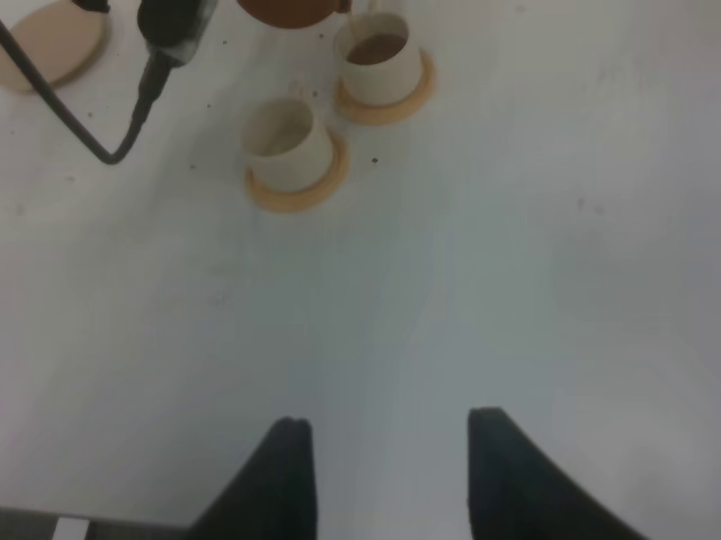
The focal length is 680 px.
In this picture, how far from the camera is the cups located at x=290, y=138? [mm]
I'd estimate 460 millimetres.
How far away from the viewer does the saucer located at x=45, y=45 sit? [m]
0.632 metres or so.
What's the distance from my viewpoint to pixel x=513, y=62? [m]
Depth: 0.474 metres.
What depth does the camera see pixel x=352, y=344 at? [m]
I'd estimate 0.394 metres.
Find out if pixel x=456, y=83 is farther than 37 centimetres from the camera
yes
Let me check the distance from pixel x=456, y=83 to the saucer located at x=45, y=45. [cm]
Roughly 39.7 centimetres in a straight line.
